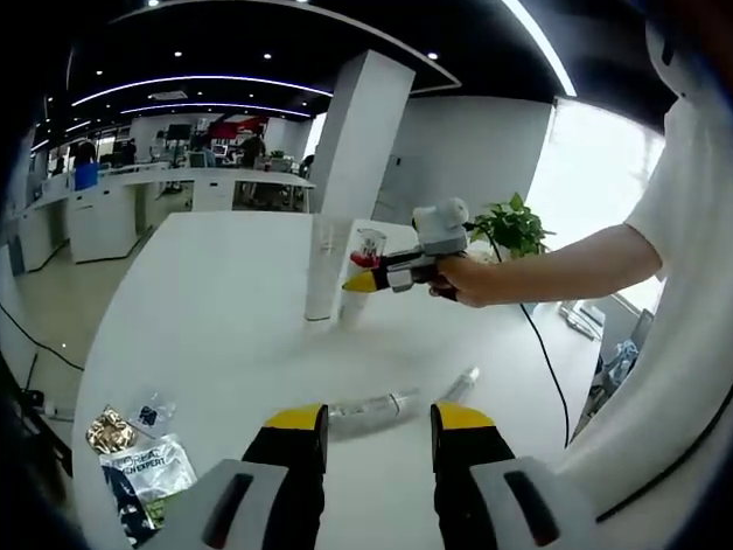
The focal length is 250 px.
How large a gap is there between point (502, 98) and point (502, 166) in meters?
0.957

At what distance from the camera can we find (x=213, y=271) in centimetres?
45.0

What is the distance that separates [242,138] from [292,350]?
4.932 meters

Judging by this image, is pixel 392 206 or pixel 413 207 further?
pixel 392 206

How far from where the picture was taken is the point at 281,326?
1.202 ft

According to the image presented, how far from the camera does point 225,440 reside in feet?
0.576

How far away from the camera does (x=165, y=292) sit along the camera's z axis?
34.1cm

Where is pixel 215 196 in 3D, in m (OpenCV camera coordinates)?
(-1.354, -0.720, 1.837)

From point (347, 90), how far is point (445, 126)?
1387mm

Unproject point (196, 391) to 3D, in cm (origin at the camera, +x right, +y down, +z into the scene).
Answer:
(-20.0, 13.0, 21.3)

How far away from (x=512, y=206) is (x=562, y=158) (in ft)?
5.434

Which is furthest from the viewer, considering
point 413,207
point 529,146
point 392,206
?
point 392,206

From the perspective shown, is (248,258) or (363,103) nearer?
(248,258)

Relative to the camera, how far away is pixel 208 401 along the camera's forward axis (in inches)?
8.21

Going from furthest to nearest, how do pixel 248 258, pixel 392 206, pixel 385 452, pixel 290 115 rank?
1. pixel 290 115
2. pixel 392 206
3. pixel 248 258
4. pixel 385 452

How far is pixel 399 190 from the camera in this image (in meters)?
3.491

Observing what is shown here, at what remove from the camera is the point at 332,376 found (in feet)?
0.987

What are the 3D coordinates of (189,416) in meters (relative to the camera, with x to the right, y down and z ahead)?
(-0.193, 0.146, 0.181)

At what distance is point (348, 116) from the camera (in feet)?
7.343

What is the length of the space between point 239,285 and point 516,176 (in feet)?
8.811

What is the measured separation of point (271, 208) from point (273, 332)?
10.105ft

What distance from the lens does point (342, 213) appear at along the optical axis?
2821 millimetres

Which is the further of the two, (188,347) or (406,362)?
(406,362)
